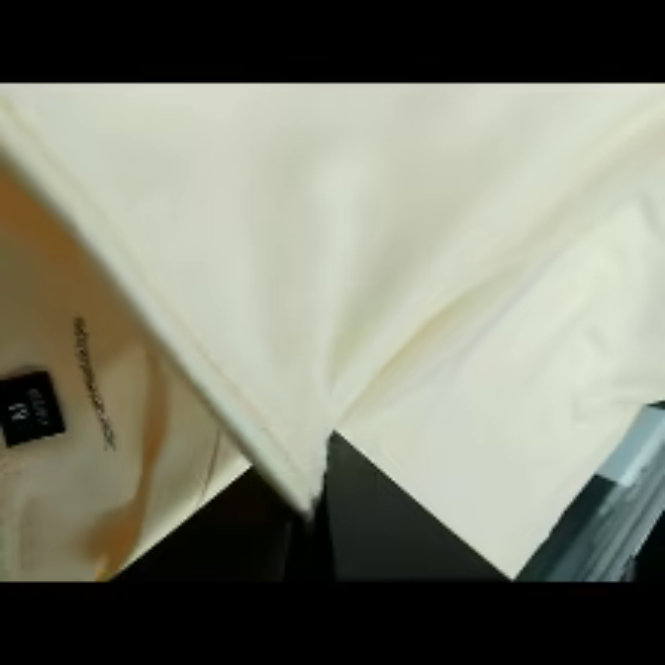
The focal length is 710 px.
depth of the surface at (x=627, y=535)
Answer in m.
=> 0.700 meters
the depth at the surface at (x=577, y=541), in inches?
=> 23.8 inches
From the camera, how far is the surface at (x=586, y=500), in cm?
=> 59.0 centimeters
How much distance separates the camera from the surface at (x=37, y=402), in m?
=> 0.174 meters
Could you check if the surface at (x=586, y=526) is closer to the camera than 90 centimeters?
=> Yes
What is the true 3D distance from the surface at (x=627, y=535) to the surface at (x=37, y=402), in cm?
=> 67.1 centimeters
